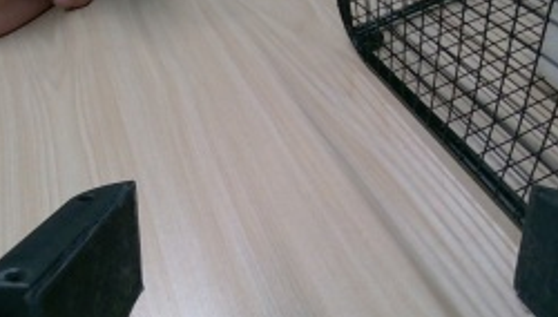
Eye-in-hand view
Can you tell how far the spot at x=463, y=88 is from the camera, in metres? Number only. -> 0.276
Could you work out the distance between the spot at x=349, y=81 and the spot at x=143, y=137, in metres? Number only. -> 0.130
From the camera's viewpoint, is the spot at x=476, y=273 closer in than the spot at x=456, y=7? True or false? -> true
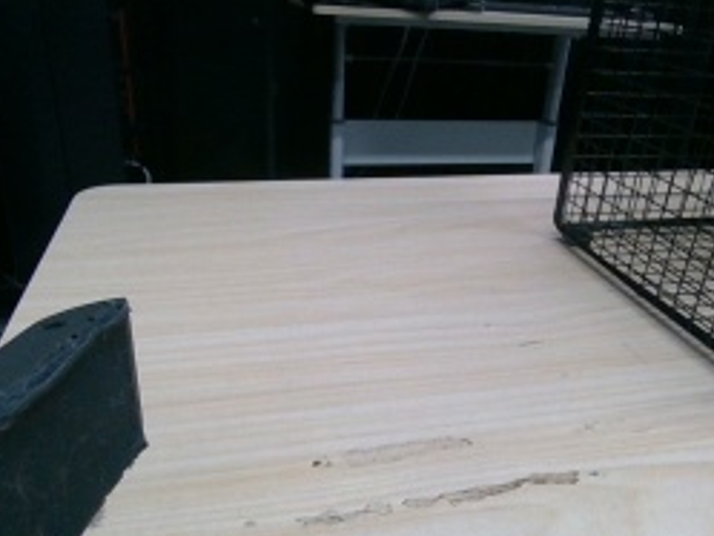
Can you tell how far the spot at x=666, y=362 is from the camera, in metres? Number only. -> 0.276
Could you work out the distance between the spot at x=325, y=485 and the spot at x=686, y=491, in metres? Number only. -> 0.121
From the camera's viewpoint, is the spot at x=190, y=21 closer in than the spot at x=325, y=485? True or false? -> false
